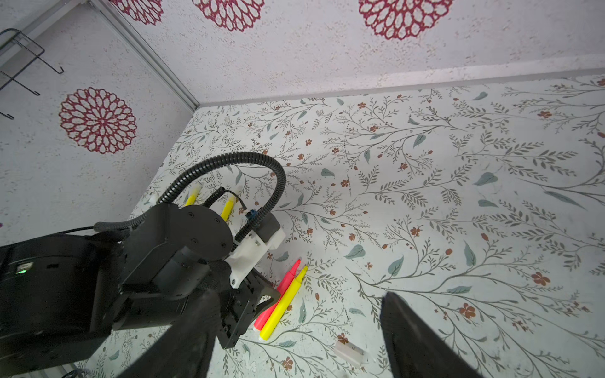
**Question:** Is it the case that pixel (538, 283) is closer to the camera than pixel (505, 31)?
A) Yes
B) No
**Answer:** A) Yes

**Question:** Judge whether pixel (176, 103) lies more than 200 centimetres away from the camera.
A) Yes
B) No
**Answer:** B) No

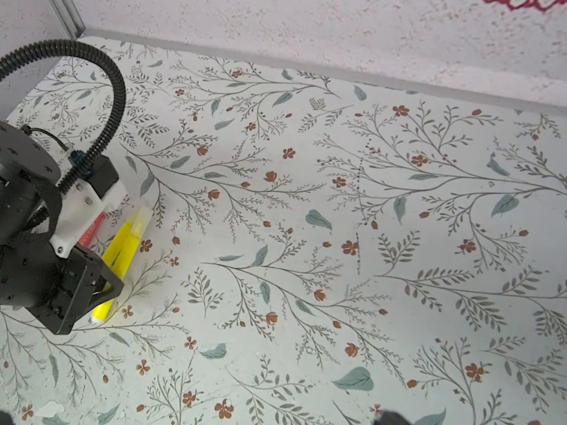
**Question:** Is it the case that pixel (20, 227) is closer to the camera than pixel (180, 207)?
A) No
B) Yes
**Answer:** B) Yes

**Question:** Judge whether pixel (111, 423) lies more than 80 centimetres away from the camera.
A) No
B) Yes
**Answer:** A) No

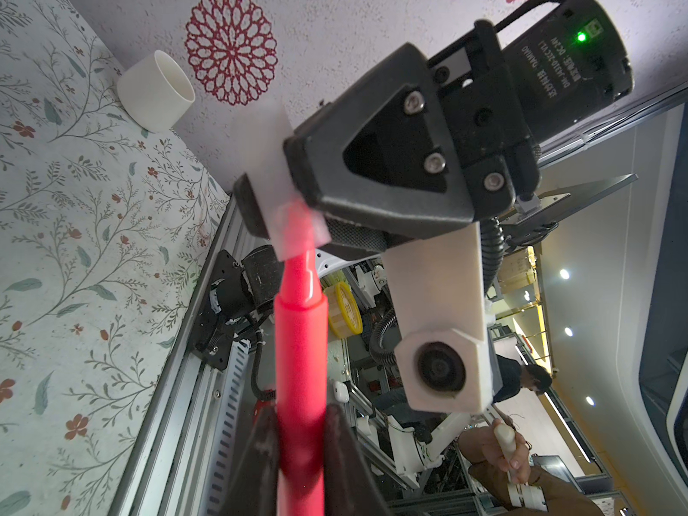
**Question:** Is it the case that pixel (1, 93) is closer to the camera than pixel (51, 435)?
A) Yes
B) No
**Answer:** B) No

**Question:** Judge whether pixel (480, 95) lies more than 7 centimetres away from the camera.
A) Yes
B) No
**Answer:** A) Yes

